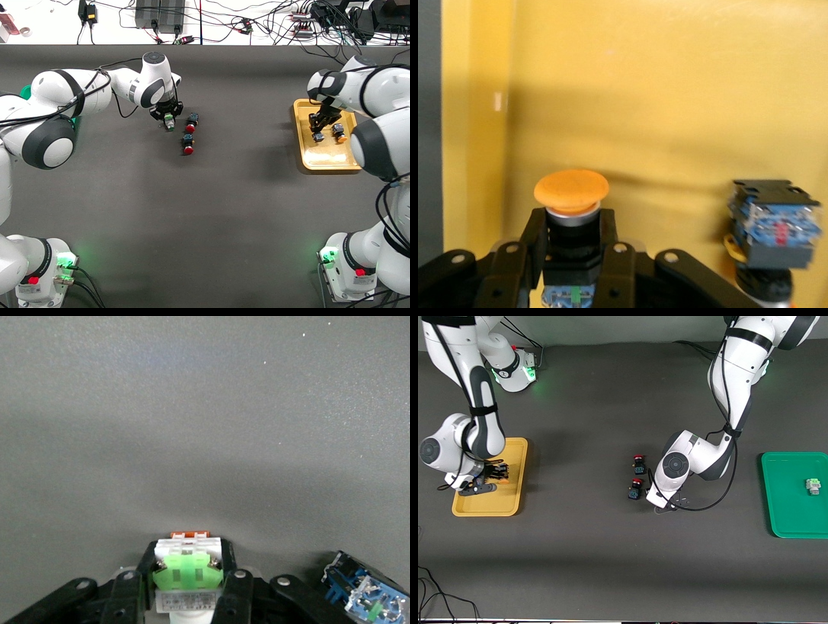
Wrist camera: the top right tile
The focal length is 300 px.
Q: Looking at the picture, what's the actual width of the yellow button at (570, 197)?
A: I'd say 3.8cm.
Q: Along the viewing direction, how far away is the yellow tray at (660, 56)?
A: The depth is 16.2cm.
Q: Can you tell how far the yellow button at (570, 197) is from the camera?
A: About 14.6cm from the camera.
